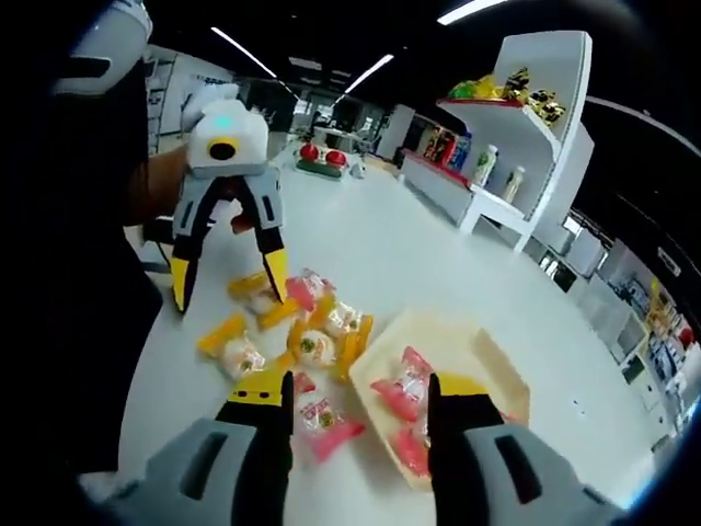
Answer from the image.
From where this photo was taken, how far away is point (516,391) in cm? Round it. Relative to the camera, point (516,391) sits at a depth of 20 cm.
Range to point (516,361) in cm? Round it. From the lens, point (516,361) is about 27 cm away.
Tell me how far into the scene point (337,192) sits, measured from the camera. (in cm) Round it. The scene depth at point (337,192) is 63 cm.
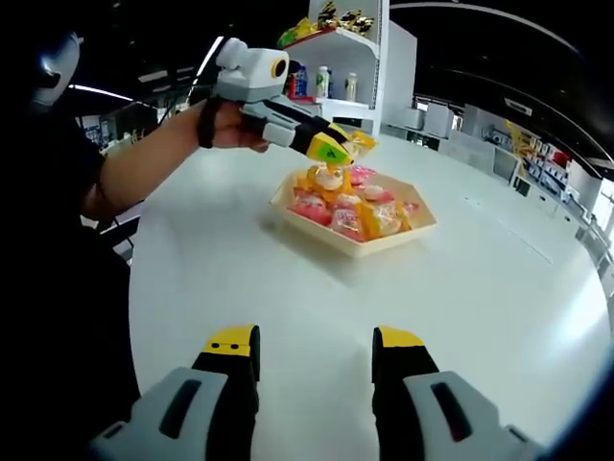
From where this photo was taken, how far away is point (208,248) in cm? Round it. Relative to the camera, point (208,248) sits at a depth of 20 cm.
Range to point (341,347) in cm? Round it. From the lens, point (341,347) is about 13 cm away.
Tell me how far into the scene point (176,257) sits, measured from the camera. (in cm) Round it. The scene depth at point (176,257) is 18 cm.
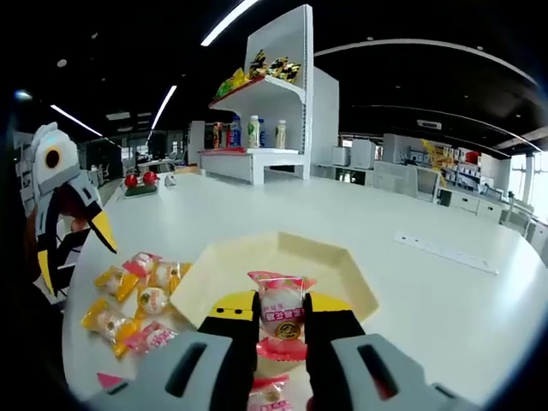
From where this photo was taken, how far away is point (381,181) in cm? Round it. Relative to the camera, point (381,181) sits at a depth of 161 cm.
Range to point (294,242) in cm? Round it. From the lens, point (294,242) is about 27 cm away.
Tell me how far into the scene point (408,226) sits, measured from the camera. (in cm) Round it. The scene depth at point (408,226) is 39 cm.
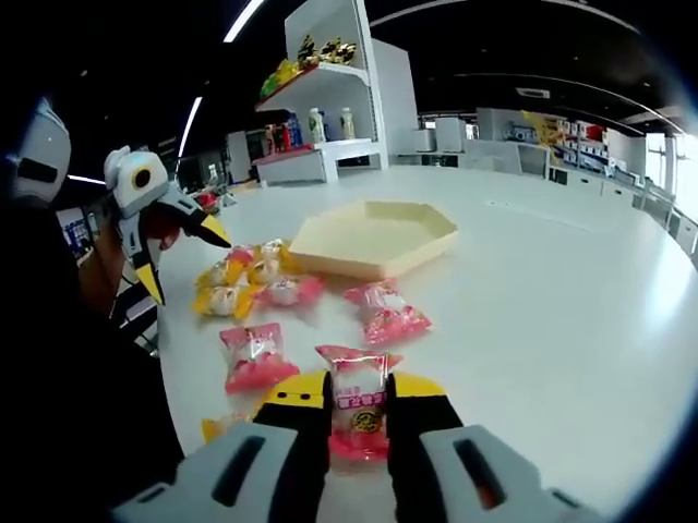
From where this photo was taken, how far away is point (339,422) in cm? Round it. Relative to the camera, point (339,422) sits at a depth of 8 cm.
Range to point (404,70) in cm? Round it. From the lens, point (404,70) is about 252 cm away.
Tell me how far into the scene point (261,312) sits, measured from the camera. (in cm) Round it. The scene depth at point (261,312) is 21 cm.
